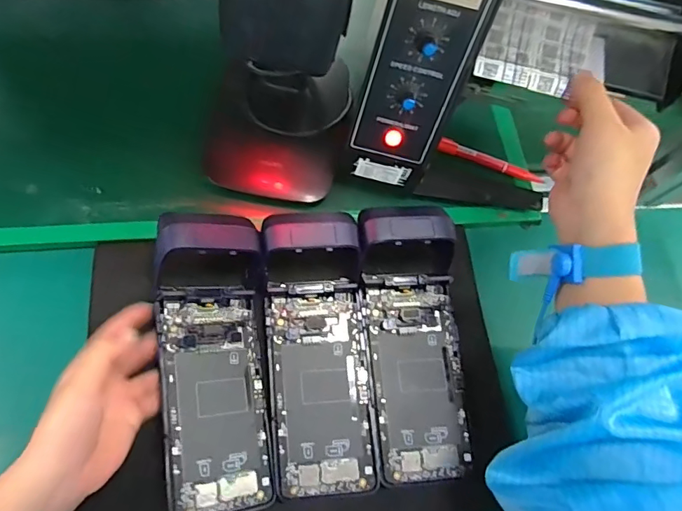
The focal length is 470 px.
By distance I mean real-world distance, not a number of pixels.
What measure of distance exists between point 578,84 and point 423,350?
0.228 meters

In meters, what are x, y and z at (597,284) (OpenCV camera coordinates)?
(0.168, 0.020, 0.332)

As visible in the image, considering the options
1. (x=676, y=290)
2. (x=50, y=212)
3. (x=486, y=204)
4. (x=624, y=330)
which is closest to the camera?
(x=624, y=330)

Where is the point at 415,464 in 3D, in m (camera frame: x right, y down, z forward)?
(0.056, 0.164, 0.372)

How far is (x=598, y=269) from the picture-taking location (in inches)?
12.92

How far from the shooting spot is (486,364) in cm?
42.5

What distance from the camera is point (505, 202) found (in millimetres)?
469

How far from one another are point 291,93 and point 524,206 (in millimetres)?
248

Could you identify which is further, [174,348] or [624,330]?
[174,348]

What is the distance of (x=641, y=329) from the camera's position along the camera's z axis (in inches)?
11.73

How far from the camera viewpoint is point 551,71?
1.181 ft

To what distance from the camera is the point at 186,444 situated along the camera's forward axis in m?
0.323

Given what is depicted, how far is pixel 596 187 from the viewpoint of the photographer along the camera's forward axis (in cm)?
32.5

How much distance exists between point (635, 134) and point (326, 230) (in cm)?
21.9

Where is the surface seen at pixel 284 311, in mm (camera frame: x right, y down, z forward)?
(-49, 47, 391)

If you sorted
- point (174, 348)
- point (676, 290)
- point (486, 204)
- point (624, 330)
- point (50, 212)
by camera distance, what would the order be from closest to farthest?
1. point (624, 330)
2. point (174, 348)
3. point (50, 212)
4. point (486, 204)
5. point (676, 290)

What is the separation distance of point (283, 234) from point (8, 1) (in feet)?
1.386

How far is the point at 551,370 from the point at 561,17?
25.4 cm

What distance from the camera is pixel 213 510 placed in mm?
318

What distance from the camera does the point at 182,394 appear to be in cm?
33.4

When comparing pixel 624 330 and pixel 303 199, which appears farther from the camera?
pixel 303 199

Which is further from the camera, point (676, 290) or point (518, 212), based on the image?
point (676, 290)

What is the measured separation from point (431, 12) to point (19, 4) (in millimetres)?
462
